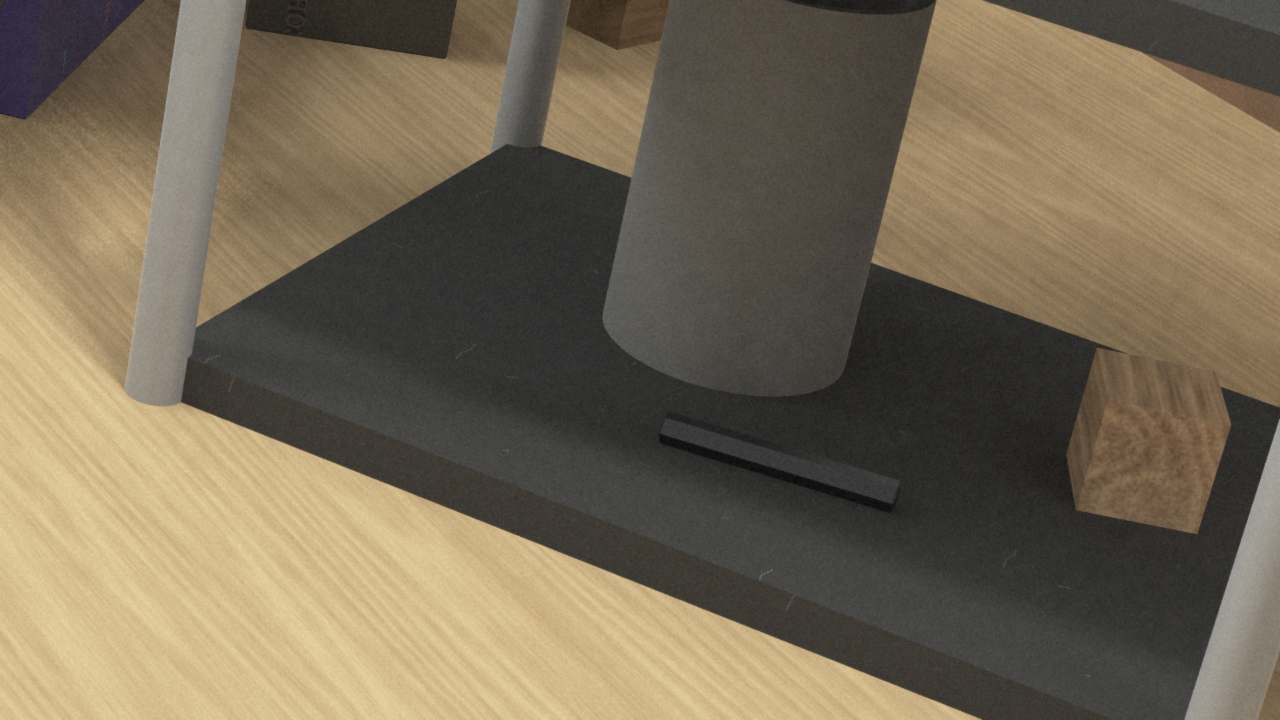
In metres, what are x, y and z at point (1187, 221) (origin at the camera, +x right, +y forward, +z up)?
(0.191, 1.108, 0.048)

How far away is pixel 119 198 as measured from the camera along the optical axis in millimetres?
945

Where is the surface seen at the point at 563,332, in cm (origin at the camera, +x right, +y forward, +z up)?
(-2.1, 89.0, 0.8)

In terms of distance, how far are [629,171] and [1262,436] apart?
23.8cm

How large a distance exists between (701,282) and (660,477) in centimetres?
6.8

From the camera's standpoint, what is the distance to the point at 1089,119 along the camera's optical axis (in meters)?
1.186

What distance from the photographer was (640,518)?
2.620 ft

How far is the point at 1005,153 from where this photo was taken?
3.721 ft

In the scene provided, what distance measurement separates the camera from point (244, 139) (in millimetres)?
1006

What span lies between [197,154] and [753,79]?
148 millimetres

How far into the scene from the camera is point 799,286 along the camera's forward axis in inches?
34.06

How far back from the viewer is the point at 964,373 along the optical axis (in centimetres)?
92.0

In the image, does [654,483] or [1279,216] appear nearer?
[654,483]

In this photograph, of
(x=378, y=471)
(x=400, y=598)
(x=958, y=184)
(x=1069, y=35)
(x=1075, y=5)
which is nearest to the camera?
(x=1075, y=5)

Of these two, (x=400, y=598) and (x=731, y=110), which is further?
(x=731, y=110)

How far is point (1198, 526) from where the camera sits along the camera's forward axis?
853 millimetres

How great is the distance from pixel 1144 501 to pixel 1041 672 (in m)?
0.098
